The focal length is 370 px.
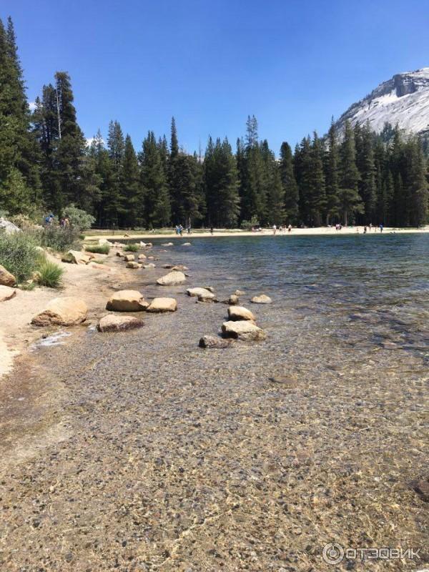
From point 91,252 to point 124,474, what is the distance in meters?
30.6

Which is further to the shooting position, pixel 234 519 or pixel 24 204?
pixel 24 204

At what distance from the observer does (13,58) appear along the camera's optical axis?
2144 inches

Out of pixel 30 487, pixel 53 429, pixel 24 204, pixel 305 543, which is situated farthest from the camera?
pixel 24 204

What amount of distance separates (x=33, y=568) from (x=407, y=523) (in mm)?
3007

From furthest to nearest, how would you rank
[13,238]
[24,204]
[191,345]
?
[24,204] > [13,238] > [191,345]

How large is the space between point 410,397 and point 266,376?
2195mm

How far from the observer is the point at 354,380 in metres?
6.17

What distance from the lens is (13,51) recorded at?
56.5 m

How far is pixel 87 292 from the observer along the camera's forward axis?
580 inches

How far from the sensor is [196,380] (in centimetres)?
630

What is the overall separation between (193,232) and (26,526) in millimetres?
77924

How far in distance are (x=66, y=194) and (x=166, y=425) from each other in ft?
193

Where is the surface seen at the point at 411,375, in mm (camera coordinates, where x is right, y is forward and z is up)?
(3354, 6363, -1516)

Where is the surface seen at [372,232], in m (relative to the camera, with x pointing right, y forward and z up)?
(32.45, 76.56, 10.91)

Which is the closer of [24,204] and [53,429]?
[53,429]

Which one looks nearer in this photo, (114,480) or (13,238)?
(114,480)

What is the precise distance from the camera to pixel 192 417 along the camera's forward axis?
5.01 meters

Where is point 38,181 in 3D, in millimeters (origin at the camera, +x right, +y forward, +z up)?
(-24805, 52594, 14642)

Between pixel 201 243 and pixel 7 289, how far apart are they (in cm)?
4301

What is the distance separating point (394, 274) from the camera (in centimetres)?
1967

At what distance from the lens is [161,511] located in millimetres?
3326

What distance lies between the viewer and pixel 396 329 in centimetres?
914
